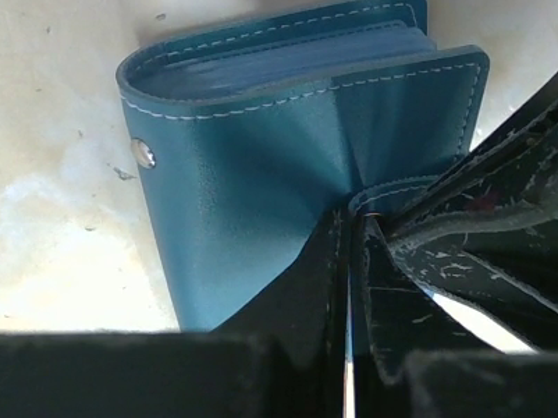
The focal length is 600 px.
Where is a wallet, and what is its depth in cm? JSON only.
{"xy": [299, 110], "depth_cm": 12.2}
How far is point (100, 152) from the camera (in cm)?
13.6
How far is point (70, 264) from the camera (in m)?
0.152
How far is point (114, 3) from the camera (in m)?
0.118
